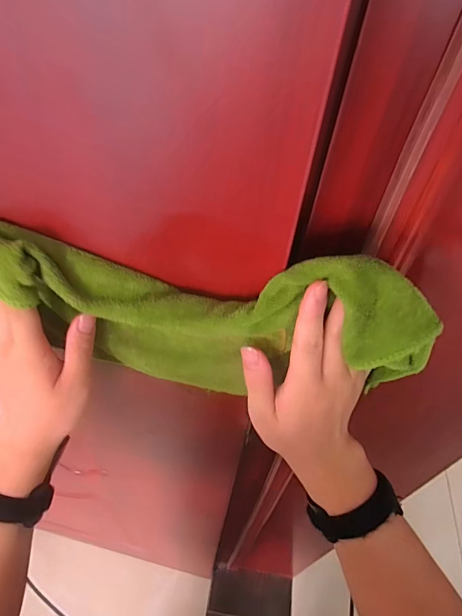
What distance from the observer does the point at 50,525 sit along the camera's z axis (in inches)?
37.66

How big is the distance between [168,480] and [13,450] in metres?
0.88

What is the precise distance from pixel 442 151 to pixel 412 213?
1.51 inches

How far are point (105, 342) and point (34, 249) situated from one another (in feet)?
0.31

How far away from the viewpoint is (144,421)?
107.8 centimetres

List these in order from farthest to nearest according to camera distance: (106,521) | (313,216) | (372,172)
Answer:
(106,521), (313,216), (372,172)

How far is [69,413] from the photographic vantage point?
11.66 inches

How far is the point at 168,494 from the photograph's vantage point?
1.08 meters

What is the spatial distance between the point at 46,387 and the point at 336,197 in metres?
0.24

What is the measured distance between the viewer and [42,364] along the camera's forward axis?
284 mm

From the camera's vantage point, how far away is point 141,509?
106.1 centimetres

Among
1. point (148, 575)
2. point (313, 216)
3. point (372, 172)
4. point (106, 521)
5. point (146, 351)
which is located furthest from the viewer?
point (148, 575)

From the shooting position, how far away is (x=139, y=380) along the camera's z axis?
3.499 ft

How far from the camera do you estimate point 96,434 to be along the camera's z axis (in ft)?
3.38

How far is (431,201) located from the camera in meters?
0.25

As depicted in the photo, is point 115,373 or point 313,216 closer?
point 313,216

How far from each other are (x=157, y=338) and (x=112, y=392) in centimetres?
79.7

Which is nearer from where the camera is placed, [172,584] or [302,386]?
[302,386]

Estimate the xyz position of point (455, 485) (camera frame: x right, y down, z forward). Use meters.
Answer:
(1.047, 0.846, 1.910)

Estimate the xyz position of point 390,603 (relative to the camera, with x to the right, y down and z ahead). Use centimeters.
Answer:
(12.7, 23.9, 31.6)

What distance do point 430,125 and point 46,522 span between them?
111.1cm

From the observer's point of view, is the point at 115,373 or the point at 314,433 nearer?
the point at 314,433

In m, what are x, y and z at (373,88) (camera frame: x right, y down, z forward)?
(0.071, -0.109, 0.221)
